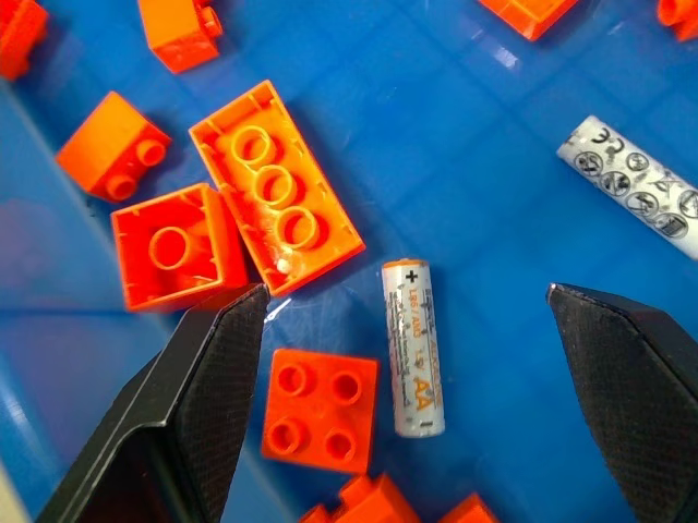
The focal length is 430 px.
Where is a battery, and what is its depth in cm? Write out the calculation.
Location: (418, 398)
Edge pixels: (405, 259), (421, 437)
Apparent size = sqrt((421 - 405)**2 + (437 - 259)**2) = 179 px
Actual size ~ 5.1 cm
Distance = focal length * actual size / apparent size = 430 * 5.1 / 179 = 12.3 cm
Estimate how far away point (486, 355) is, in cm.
12.4
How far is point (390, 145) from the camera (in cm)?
14.0
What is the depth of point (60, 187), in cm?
15.5
